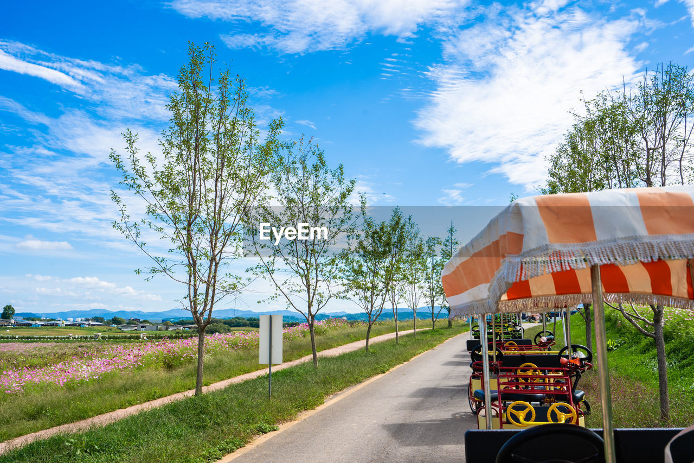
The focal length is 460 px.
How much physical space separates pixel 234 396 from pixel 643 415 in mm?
7925

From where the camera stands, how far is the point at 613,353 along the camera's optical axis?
15461 millimetres

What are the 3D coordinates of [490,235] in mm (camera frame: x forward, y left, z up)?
(2822, -884, -23)

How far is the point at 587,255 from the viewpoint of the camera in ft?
8.09

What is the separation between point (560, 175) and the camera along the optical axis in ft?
42.2

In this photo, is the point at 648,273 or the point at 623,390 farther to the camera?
the point at 623,390

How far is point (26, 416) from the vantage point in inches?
420

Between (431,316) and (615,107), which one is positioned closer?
(615,107)

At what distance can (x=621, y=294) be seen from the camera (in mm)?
5098

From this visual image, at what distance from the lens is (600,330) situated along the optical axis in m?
2.94

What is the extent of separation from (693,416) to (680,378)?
4584 millimetres

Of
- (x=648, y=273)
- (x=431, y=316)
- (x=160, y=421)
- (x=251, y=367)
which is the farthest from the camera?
(x=431, y=316)

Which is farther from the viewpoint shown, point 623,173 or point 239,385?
point 239,385

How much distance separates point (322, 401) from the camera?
11.2 metres

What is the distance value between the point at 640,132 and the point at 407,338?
969 inches

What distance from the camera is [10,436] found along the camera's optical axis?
924 cm

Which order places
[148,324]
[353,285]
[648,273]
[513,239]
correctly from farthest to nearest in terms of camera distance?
[148,324]
[353,285]
[648,273]
[513,239]

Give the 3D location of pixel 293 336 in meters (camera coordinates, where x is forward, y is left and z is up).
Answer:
(29.25, 3.43, -6.69)

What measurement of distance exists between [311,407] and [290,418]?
110cm

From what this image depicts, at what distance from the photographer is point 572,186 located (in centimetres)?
1092

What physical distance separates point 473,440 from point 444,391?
9.81m

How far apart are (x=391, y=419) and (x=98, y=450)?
526cm

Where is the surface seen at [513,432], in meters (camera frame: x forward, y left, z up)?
(3.54, -1.28, -1.55)
